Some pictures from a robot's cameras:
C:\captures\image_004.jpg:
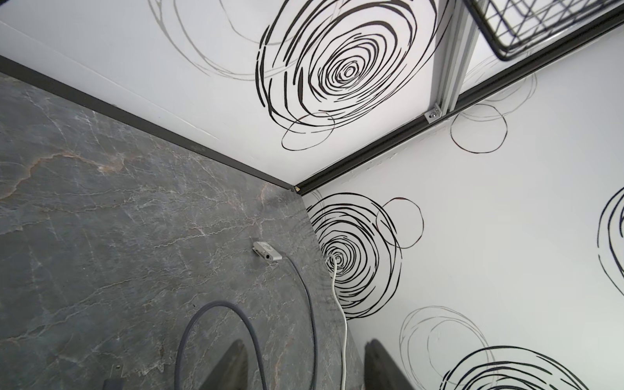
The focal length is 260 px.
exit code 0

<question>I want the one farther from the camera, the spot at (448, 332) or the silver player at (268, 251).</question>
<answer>the spot at (448, 332)</answer>
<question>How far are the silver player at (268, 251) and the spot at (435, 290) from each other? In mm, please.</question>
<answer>about 456 mm</answer>
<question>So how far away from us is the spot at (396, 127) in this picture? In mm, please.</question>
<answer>about 684 mm</answer>
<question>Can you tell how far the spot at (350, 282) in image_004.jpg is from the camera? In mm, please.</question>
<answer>about 702 mm</answer>
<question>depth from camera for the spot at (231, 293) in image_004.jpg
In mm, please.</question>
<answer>about 314 mm</answer>
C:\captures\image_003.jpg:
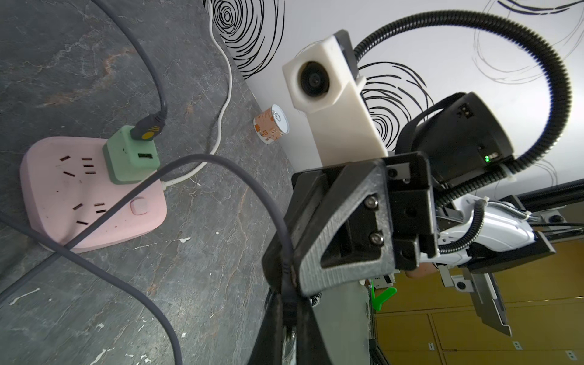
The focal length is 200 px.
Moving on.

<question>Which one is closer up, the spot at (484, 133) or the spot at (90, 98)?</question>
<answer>the spot at (484, 133)</answer>
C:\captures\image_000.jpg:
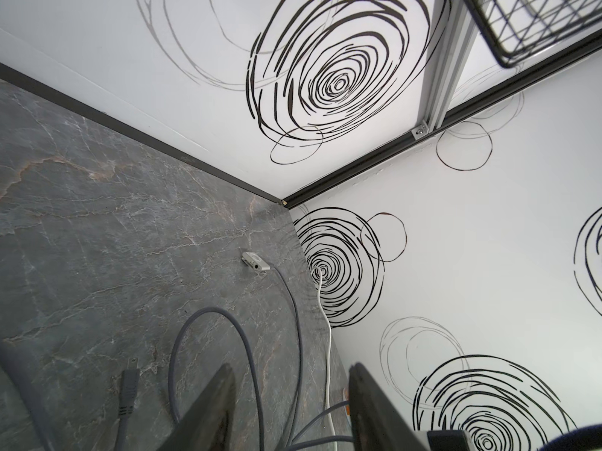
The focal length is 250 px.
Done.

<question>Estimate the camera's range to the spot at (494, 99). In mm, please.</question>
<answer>about 613 mm</answer>
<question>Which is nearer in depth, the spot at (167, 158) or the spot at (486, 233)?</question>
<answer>the spot at (167, 158)</answer>
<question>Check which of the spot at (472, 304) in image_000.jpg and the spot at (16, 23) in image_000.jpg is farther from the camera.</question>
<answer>the spot at (472, 304) in image_000.jpg</answer>
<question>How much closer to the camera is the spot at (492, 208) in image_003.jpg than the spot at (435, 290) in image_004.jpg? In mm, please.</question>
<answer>357 mm</answer>
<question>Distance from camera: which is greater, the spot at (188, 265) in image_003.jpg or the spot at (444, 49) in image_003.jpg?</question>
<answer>the spot at (444, 49) in image_003.jpg</answer>
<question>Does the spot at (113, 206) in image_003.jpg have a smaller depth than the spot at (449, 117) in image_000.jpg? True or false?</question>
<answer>true</answer>
